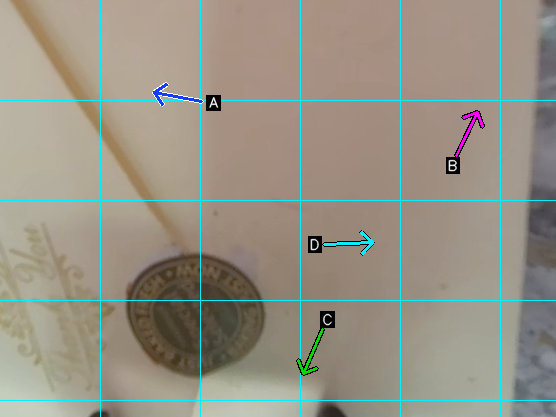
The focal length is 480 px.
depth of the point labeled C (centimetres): 10
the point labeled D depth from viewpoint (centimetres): 8
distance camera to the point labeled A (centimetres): 7
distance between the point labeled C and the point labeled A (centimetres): 6
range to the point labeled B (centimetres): 7
